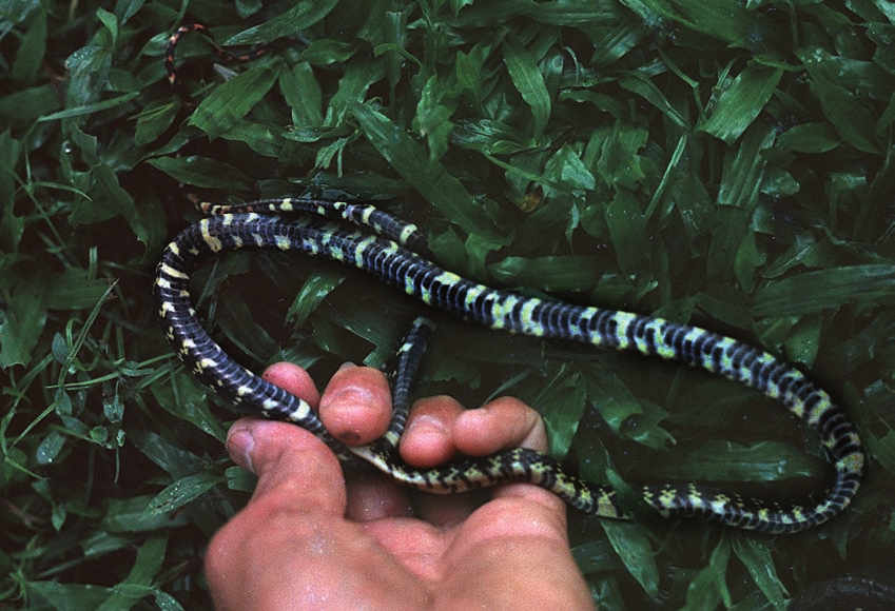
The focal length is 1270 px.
Determine the physical width of the green leaf @ (423,172). Answer in a sentence.
Answer:
From the image, the width of the green leaf @ (423,172) is estimated at 1.5 centimeters.
Measure the green leaf @ (423,172) for me, longest side. Answer in a sentence.
Answer:
The physical length of the green leaf @ (423,172) comes to roughly 8.8 centimeters.
How far is the green leaf @ (423,172) from me, looking through this camera? Answer in a sentence.
Answer:
The depth of the green leaf @ (423,172) is 58.4 centimeters.
I'd like the distance from the camera to the snake body coil. Answer in a sentence.
Answer:
Looking through the camera, the snake body coil is about 58.6 centimeters away.
